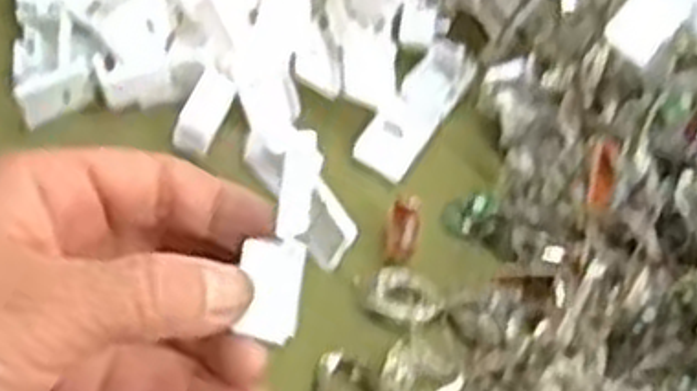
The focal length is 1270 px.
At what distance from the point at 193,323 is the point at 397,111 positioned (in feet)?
0.525

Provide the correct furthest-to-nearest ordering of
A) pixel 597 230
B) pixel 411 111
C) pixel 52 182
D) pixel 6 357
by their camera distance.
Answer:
pixel 411 111 → pixel 597 230 → pixel 52 182 → pixel 6 357

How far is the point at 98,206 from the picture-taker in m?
0.329

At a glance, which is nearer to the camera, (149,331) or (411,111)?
(149,331)

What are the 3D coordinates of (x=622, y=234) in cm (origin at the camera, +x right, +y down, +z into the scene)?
(8.7, 1.2, 41.0)

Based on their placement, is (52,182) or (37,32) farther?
(37,32)

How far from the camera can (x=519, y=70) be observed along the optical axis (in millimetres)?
447

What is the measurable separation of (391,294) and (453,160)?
0.225 ft

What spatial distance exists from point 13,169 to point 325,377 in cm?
12.8

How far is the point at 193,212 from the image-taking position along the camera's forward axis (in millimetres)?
342

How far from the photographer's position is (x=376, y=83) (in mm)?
453

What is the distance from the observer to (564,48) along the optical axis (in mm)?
440

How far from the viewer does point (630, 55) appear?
418 millimetres

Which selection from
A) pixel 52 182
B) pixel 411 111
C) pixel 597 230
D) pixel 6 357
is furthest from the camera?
pixel 411 111

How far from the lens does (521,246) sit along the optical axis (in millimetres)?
409

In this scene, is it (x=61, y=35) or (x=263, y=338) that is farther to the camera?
(x=61, y=35)

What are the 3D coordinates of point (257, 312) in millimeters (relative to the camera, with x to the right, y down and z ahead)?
(-24, 31, 331)

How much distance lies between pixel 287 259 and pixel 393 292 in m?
0.084

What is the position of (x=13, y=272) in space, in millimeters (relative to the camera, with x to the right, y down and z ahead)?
(-79, 18, 294)

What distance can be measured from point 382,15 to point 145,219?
0.153m

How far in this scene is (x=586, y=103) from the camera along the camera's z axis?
0.418 metres

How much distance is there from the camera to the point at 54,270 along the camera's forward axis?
297 mm

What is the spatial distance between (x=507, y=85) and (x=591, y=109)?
0.037 metres
